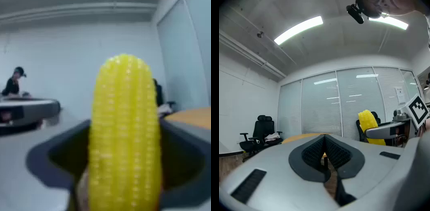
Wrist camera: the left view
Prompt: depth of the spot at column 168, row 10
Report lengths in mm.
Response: 1498 mm.

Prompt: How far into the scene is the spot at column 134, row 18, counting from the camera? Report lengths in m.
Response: 2.279 m.

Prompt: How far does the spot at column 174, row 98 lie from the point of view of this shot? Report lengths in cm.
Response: 220.6 cm.

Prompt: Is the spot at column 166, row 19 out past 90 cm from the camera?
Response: Yes.

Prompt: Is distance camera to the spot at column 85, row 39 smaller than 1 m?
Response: No.

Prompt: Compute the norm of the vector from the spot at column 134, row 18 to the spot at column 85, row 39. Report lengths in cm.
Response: 130.9 cm.

